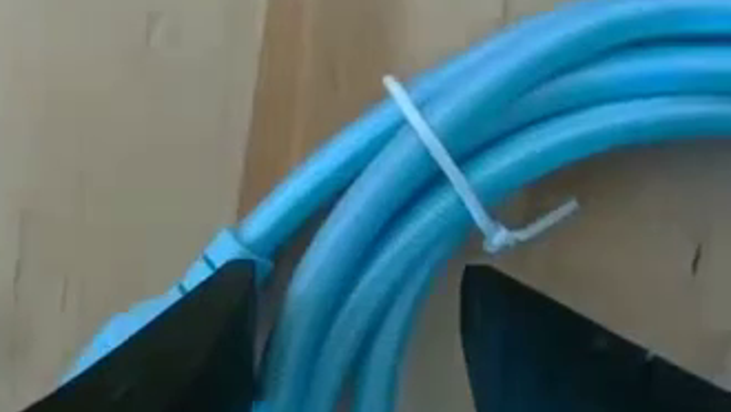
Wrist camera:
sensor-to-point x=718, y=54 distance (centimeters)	9.9
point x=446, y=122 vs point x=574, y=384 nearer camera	point x=574, y=384
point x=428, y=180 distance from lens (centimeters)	9.9
